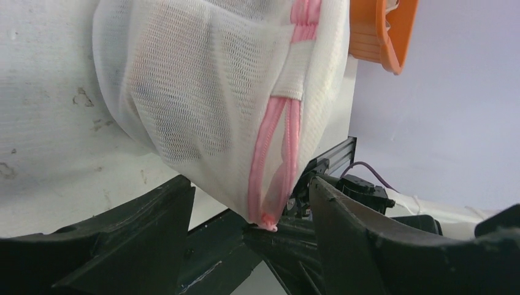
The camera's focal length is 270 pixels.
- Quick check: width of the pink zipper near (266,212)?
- 2.1 cm
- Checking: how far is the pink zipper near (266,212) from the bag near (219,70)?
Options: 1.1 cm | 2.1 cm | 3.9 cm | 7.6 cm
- 7.6 cm
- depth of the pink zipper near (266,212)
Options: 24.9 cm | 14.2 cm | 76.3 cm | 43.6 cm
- 14.2 cm
